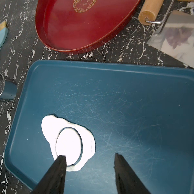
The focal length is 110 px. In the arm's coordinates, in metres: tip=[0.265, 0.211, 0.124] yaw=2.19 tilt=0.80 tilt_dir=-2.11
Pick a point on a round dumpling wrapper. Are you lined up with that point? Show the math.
Round dumpling wrapper: pixel (68, 144)
Where the gripper would land, going straight down: (113, 144)
Gap right in the image ~ -0.089 m
Gap up in the image ~ -0.004 m
Image right, in the arm's axes = (cos(yaw), sin(yaw)) = (cos(2.19), sin(2.19)) = (-0.580, 0.814)
Image up, in the arm's axes = (-sin(yaw), cos(yaw)) = (-0.814, -0.580)
Move = gap right * image right + gap up * image up = -0.089 * (-0.580, 0.814) + (-0.004) * (-0.814, -0.580) = (0.055, -0.070) m
Target = tip + move = (0.265, 0.211) + (0.055, -0.070) = (0.320, 0.141) m
Length of the move = sqrt(0.055**2 + (-0.070)**2) = 0.089 m
Lined up (within 0.02 m)? 0.089 >= 0.02, so no
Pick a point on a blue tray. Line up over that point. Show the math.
Blue tray: pixel (141, 101)
Where the gripper would land, going straight down: (113, 144)
Gap right in the image ~ 0.050 m
Gap up in the image ~ 0.067 m
Image right, in the arm's axes = (cos(yaw), sin(yaw)) = (cos(2.19), sin(2.19)) = (-0.580, 0.814)
Image up, in the arm's axes = (-sin(yaw), cos(yaw)) = (-0.814, -0.580)
Move = gap right * image right + gap up * image up = 0.050 * (-0.580, 0.814) + 0.067 * (-0.814, -0.580) = (-0.084, 0.002) m
Target = tip + move = (0.265, 0.211) + (-0.084, 0.002) = (0.181, 0.213) m
Length of the move = sqrt((-0.084)**2 + 0.002**2) = 0.084 m
Lined up before the move (within 0.02 m)? 0.084 >= 0.02, so no
